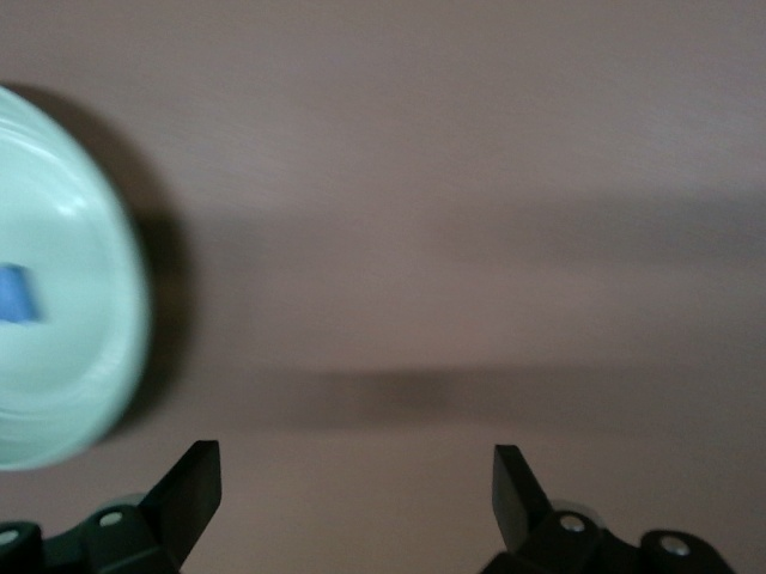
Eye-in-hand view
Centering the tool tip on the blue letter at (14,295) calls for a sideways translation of 18.4 cm to the left.
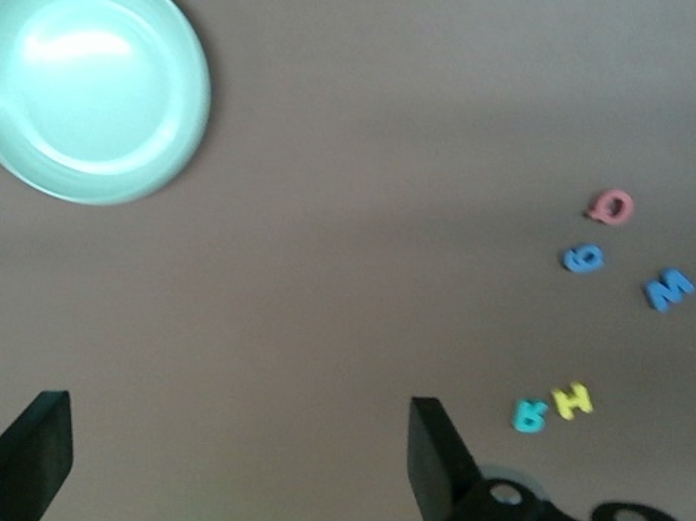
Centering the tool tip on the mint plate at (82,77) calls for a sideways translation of 15.7 cm to the left.
